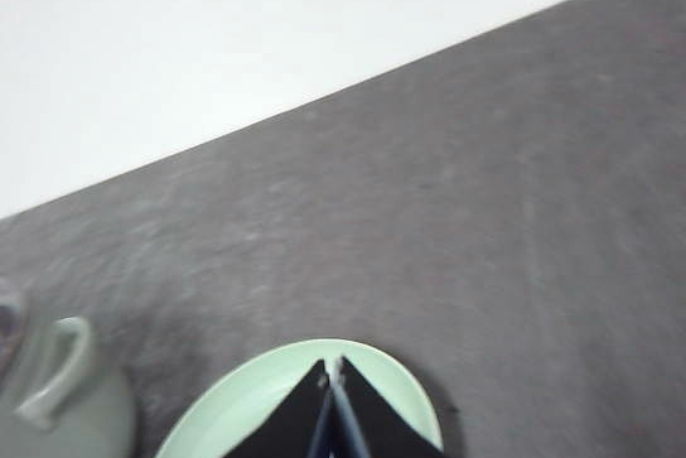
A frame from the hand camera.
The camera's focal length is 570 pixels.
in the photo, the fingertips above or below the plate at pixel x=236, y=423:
Above.
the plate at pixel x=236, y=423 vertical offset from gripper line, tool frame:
18.1 centimeters down.
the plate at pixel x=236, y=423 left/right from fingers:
6.8 centimeters left.
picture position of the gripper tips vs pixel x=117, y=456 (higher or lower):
Higher.
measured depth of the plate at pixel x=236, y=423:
40.7 centimeters.
